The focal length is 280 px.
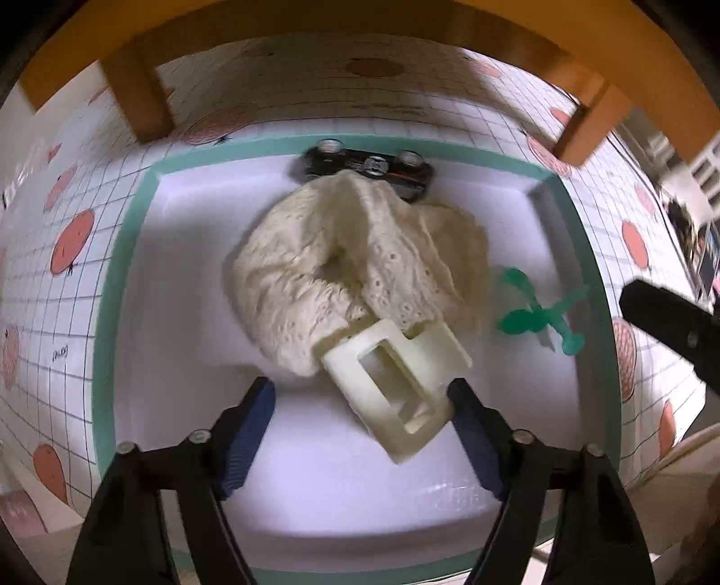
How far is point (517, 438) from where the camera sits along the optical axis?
0.07m

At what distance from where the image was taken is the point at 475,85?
23.7 cm

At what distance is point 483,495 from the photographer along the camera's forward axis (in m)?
0.11

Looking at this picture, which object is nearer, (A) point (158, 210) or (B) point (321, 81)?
(A) point (158, 210)

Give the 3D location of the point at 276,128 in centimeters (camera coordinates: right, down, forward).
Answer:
(-6.5, -14.3, 17.8)

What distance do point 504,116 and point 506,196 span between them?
0.14 m

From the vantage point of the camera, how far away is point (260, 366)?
126 mm

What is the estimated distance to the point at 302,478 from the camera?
112 mm

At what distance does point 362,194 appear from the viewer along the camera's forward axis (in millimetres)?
108

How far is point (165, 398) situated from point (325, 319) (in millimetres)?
100

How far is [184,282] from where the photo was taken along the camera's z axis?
0.442ft

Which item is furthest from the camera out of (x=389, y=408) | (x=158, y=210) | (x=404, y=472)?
(x=158, y=210)

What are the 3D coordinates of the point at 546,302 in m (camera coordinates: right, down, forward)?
(0.123, -0.004, 0.150)

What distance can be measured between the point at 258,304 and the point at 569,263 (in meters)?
0.20

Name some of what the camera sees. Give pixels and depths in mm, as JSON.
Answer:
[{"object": "cream knitted cloth", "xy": [342, 270], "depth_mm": 121}, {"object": "black toy car", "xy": [369, 169], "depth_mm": 129}]

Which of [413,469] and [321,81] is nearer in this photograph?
[413,469]

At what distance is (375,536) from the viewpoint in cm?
10.5

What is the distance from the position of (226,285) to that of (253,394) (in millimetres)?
69
